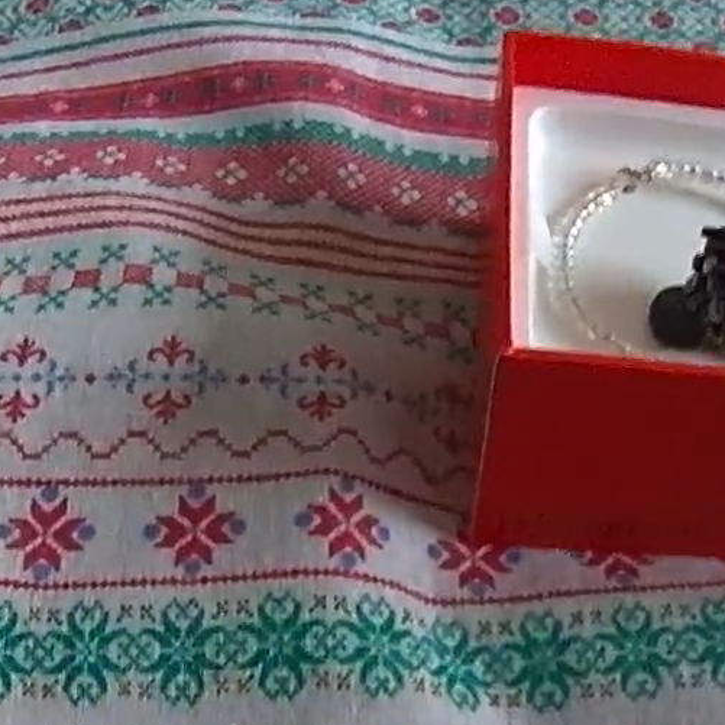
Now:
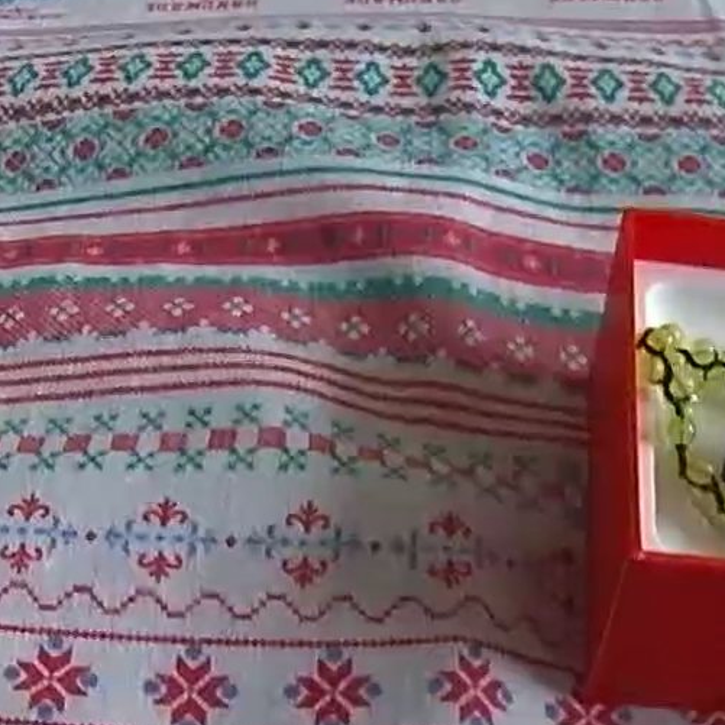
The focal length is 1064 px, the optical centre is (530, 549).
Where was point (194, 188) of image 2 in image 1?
[73, 50]
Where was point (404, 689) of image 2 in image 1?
[269, 524]
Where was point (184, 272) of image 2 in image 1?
[59, 127]
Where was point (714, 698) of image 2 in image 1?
[607, 526]
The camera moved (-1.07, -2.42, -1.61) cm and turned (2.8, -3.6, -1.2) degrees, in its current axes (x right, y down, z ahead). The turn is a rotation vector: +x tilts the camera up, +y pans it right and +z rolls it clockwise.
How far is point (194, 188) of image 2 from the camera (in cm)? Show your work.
Same point in image 1: (73, 50)
Lens distortion: too large to triangulate
Depth by eye ~ 27.6 cm
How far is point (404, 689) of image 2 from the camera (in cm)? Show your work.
Same point in image 1: (269, 524)
Lens distortion: small
With the camera's turn undone = (269, 524) rotated by (-2.8, 3.6, 1.2) degrees = (339, 571)
Parallax in y = 571 - 689 = -118 px
Pixels from centre = 571 - 549 = 22 px
Depth = (focal length * move down - pixels from centre * move ahead) / parallax = (1064 * (-2.42) - 22 * (-1.61)) / (-118) = (-2574.88 - (-35.42)) / (-118) = -2539.46 / (-118) = 21.5 cm
